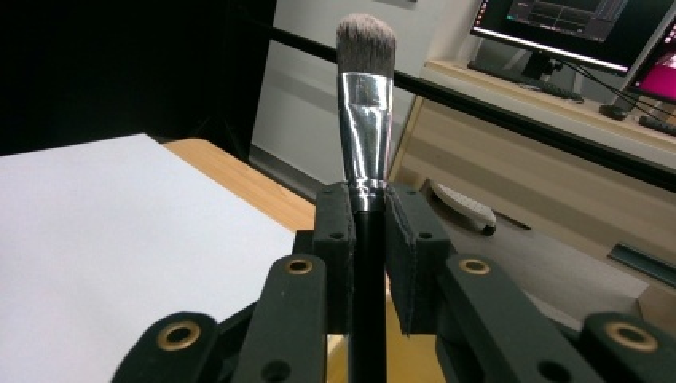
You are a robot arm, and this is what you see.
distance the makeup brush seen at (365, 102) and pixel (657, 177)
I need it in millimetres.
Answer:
Straight line: 941 millimetres.
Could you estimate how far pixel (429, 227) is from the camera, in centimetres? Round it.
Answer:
8 centimetres.
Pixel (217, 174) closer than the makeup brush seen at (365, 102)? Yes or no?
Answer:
No
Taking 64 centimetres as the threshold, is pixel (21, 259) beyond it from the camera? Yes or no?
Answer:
No
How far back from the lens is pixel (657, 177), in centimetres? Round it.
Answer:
74 centimetres from the camera.
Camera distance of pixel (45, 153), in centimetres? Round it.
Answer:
41 centimetres or so.
